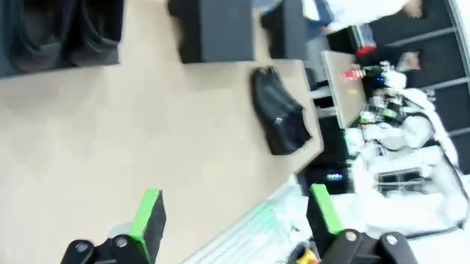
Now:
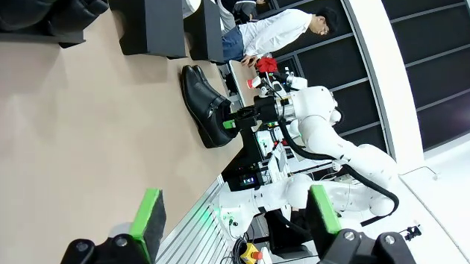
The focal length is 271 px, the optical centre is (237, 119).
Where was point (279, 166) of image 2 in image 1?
[364, 166]
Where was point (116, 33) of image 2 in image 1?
[173, 40]
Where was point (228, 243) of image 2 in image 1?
[286, 248]
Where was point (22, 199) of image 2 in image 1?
[53, 209]
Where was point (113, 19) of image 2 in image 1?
[170, 26]
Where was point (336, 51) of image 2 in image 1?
[439, 47]
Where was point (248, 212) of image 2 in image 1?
hidden
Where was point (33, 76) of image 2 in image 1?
[72, 97]
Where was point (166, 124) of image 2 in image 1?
[226, 132]
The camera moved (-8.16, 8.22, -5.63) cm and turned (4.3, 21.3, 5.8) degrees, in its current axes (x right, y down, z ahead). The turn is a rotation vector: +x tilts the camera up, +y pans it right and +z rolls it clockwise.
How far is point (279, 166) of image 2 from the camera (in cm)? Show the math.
Same point in image 1: (364, 166)
Lens distortion: too large to triangulate
Depth by eye: about 261.6 cm
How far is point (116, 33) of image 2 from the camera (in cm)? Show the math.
Same point in image 1: (173, 40)
Lens distortion: too large to triangulate
Depth by eye: about 54.1 cm
